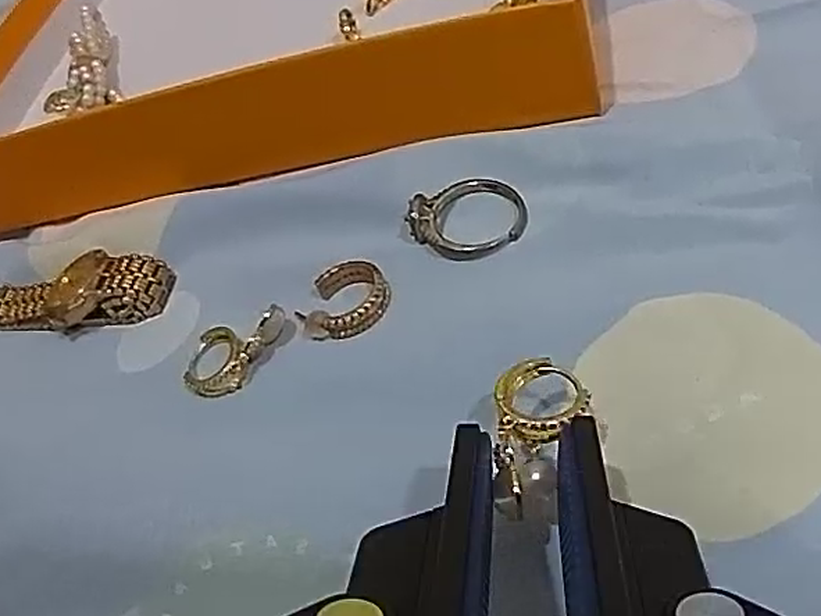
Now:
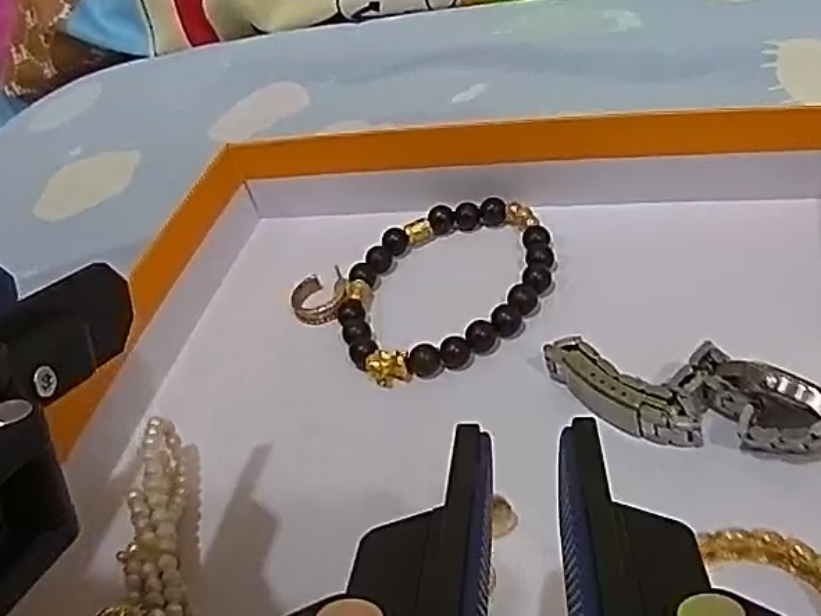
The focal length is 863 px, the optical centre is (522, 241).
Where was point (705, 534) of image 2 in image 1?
out of view
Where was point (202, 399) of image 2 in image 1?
[116, 17]
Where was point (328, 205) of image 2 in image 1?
out of view
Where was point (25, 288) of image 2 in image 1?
out of view
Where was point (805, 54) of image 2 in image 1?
out of view
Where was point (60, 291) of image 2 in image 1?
moved
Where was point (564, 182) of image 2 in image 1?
out of view
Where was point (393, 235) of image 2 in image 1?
out of view
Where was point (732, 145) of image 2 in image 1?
out of view
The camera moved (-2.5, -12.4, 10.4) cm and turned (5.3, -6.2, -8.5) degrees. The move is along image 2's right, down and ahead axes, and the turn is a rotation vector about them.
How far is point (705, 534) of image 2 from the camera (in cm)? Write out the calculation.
In image 1: out of view, so can't triangulate
Depth ≈ 16.3 cm
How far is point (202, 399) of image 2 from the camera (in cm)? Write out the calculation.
In image 1: (116, 17)
Lens distortion: too large to triangulate
Depth ≈ 22.5 cm
